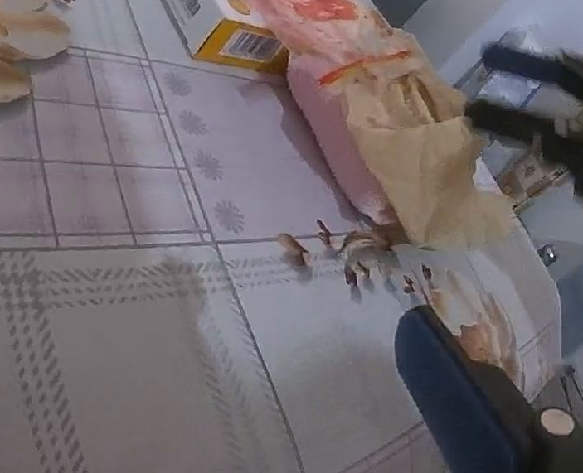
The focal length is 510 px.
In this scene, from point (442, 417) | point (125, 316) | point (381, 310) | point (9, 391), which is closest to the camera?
point (442, 417)

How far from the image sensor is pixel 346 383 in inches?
7.95

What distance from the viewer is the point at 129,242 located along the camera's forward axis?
16.9cm

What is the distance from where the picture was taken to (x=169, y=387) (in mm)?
151

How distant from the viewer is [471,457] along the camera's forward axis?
0.264 ft

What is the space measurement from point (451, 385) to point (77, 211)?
129 mm

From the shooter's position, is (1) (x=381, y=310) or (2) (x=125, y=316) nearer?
(2) (x=125, y=316)

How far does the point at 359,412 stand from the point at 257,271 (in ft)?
0.235

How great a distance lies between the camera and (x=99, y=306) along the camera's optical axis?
149 millimetres

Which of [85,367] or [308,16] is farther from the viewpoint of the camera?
[308,16]

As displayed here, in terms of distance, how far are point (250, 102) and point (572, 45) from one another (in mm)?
1719

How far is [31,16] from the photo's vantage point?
0.624ft

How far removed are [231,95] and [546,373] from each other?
0.304 m

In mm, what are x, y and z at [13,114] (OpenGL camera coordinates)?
(-100, 43, -161)

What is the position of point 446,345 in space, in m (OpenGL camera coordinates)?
(0.031, -0.022, -0.097)

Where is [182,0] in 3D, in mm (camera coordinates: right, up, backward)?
(-56, 128, -251)

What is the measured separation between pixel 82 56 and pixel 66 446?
16.2 centimetres

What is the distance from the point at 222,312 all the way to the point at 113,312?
0.139ft

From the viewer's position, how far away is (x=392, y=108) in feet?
0.851

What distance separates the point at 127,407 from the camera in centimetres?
13.9

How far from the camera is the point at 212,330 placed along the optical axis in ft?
0.568

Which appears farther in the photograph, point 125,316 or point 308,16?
point 308,16

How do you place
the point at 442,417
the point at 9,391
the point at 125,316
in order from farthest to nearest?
the point at 125,316
the point at 9,391
the point at 442,417
